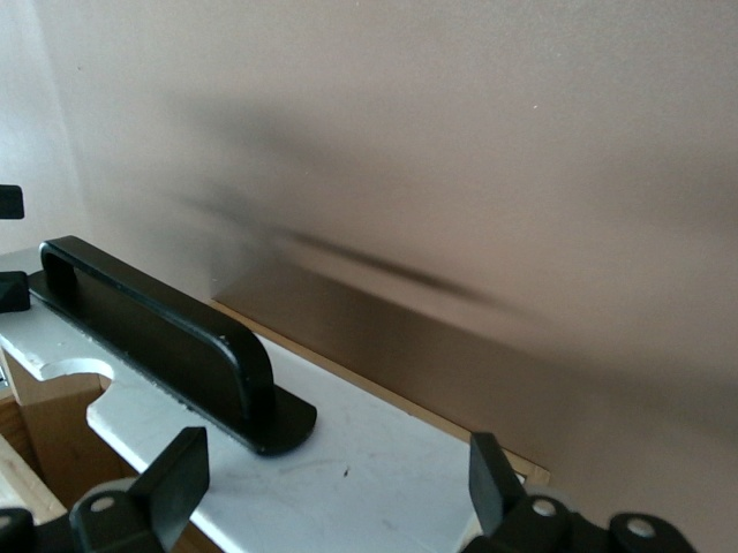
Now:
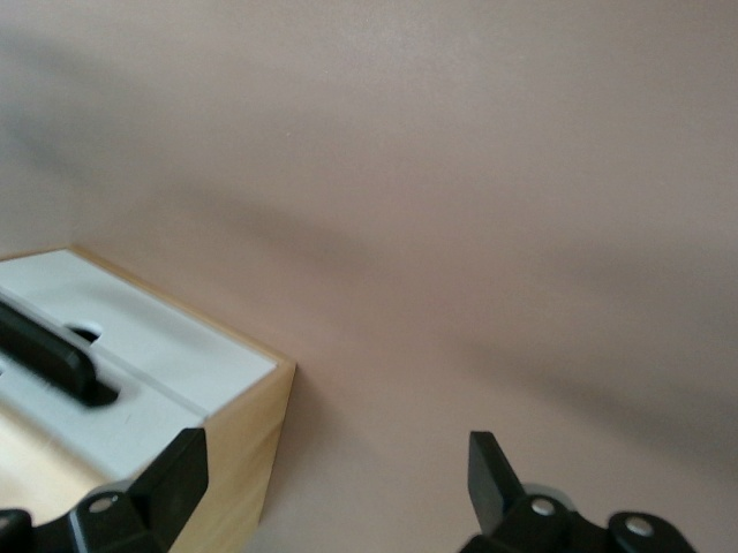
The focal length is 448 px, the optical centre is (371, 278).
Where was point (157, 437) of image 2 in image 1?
out of view
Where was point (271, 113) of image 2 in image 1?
[505, 69]
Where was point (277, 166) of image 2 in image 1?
[519, 161]
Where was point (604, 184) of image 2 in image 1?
out of view
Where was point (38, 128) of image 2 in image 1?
[162, 161]
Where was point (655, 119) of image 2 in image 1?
out of view
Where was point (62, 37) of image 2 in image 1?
[175, 35]
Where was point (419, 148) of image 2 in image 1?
out of view
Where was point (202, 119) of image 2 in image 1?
[376, 105]
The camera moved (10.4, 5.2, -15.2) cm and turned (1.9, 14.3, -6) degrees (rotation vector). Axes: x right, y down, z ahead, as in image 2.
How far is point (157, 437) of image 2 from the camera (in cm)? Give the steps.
In image 1: out of view, so can't triangulate
Depth by eye ≈ 32.2 cm
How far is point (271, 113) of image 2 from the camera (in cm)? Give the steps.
In image 1: (505, 69)
Lens distortion: small
With the camera's turn undone = (505, 69) rotated by (-1.9, -14.3, 6) degrees = (407, 104)
Disparity in x = 407 − 271 = 136 px
Pixels from centre = 407 − 371 = 36 px
Depth = (focal length × move right − pixels from centre × move ahead) ÷ disparity = (448 × 10.4 − 36 × (-15.2)) ÷ 136 = (4659.2 − (-547.2)) ÷ 136 = 5206.4 ÷ 136 = 38.3 cm
